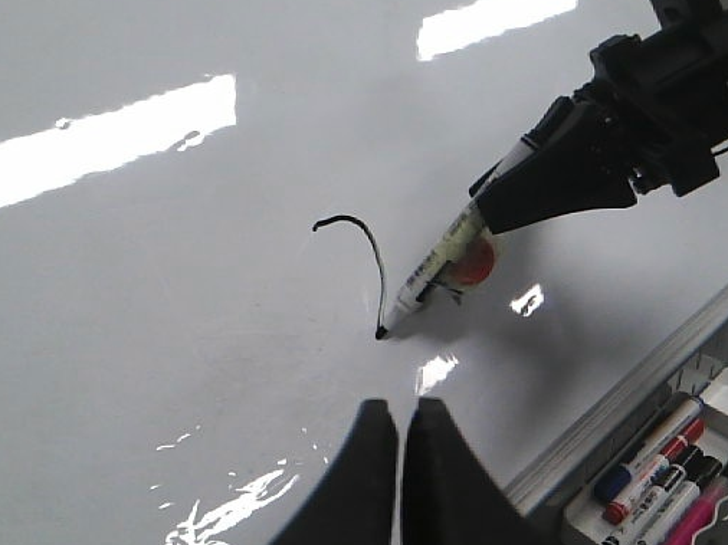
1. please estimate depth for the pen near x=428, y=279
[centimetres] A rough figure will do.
37
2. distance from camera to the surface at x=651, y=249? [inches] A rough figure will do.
20
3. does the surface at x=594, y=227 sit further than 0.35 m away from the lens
Yep.
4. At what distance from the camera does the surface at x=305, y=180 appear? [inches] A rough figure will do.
15
